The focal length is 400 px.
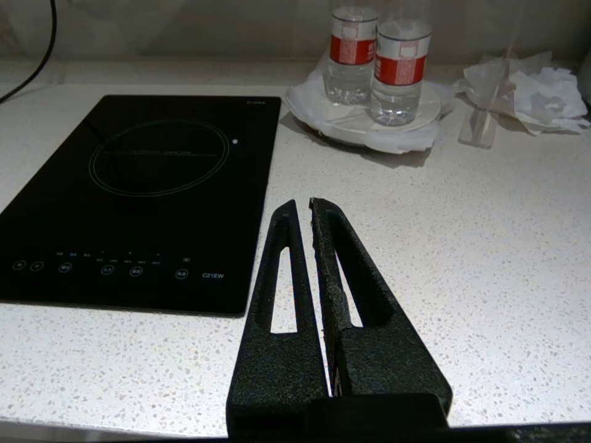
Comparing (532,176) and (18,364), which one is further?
(532,176)

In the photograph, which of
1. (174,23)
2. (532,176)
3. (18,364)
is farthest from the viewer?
(174,23)

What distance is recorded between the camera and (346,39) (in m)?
0.53

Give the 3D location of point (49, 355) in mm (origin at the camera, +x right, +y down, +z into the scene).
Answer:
(-209, 114, 327)

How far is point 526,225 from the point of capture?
449mm

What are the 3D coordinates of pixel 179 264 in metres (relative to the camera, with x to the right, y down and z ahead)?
(-0.116, 0.044, 0.394)

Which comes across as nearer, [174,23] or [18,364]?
[18,364]

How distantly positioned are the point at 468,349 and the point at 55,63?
0.79 m

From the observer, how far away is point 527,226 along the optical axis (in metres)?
0.45

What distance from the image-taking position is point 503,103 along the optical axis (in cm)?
58.6

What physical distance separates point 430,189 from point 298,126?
8.56 inches

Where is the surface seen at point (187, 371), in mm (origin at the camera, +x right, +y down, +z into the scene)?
(-88, 123, 319)

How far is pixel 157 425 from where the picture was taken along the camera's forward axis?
28.9cm

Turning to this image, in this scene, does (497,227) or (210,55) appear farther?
(210,55)

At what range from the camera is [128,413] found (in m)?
0.29

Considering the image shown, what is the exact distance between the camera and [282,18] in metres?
0.64

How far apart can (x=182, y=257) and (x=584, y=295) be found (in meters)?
0.39

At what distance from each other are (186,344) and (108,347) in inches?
2.64

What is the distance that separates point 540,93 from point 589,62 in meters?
0.10

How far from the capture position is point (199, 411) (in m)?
0.30

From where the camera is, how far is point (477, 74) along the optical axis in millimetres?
628

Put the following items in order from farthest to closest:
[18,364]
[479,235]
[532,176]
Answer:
[532,176] > [479,235] > [18,364]

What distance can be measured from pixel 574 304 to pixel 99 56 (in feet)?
2.56
